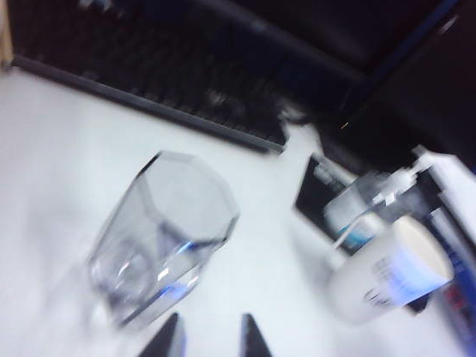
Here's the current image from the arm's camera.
Prompt: Which side of the image, left or right, is nearer to the white ceramic cup?
A: left B: right
Response: B

Prompt: Hit the black keyboard near (135, 62) from its right side, as seen in the image: would it move toward the picture's middle?
A: yes B: no
Response: B

